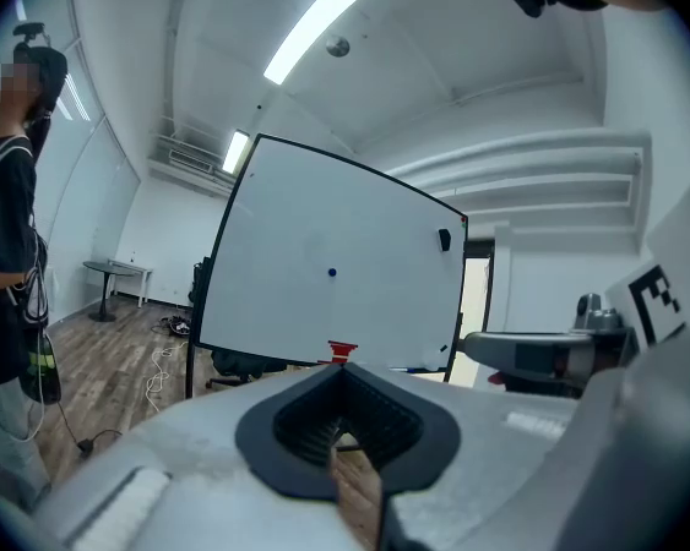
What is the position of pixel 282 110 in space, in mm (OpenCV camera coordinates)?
(-784, -2131, 1804)

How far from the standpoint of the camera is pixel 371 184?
816mm

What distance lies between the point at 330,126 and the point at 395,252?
212.7cm

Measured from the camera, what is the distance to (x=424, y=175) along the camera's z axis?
104.8 centimetres

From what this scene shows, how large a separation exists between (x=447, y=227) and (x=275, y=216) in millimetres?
906

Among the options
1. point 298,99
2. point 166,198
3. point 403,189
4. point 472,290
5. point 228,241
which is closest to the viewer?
point 228,241

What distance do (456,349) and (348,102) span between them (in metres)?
2.465

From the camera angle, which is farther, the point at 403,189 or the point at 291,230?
the point at 403,189

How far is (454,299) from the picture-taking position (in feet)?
3.130

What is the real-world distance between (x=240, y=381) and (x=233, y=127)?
3.493 m

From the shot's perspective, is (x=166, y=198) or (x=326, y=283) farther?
(x=166, y=198)

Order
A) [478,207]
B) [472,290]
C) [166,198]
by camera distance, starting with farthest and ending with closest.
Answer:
[166,198], [472,290], [478,207]

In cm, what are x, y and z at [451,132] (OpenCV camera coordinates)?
(92.9, -120.1, 121.4)

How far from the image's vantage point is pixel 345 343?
2.442 feet

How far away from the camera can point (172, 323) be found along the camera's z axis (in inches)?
86.64

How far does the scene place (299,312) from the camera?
69.0 cm

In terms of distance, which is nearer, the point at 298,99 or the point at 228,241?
the point at 228,241

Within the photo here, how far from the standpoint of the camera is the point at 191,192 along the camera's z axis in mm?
3128

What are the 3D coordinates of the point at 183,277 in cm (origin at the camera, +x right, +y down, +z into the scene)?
(-349.5, 7.7, 320.0)

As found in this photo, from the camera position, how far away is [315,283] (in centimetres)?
71.4

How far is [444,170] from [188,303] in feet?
15.948

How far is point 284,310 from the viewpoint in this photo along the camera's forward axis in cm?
67.3

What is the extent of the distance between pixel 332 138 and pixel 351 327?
2.471 m
